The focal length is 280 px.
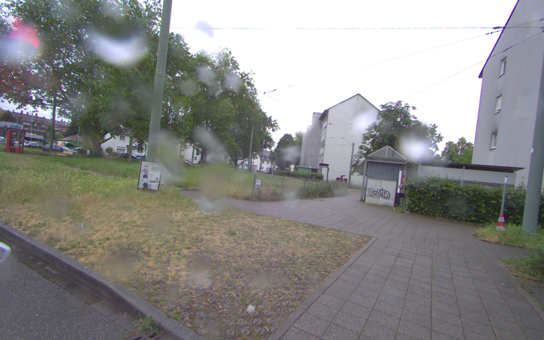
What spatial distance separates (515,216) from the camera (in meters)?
10.6

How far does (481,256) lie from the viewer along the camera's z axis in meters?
6.22

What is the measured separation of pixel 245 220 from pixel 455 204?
931 centimetres

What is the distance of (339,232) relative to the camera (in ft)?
24.0

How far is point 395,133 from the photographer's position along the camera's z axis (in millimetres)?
37401

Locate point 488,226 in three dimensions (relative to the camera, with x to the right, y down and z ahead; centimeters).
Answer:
(691, 151, 898)

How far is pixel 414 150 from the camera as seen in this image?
34958mm

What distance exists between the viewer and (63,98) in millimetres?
31273

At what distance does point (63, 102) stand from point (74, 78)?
141 inches

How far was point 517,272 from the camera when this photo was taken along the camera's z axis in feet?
17.3

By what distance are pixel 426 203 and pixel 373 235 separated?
6342 mm

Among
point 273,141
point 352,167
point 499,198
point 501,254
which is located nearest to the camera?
point 501,254

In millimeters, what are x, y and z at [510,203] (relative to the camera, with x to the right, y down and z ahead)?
(9009, 922, 10596)

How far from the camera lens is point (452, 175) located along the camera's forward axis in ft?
41.7

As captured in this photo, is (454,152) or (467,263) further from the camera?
(454,152)

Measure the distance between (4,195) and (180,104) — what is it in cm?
2117

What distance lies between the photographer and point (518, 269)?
545 centimetres

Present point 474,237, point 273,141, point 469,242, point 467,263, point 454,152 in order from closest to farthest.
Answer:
1. point 467,263
2. point 469,242
3. point 474,237
4. point 273,141
5. point 454,152

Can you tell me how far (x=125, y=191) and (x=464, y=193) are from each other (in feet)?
41.3

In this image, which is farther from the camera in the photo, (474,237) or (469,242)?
(474,237)

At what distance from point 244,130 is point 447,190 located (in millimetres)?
42706

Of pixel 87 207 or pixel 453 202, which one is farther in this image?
pixel 453 202

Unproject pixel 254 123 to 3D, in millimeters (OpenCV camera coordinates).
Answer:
(-2951, -7931, 42683)
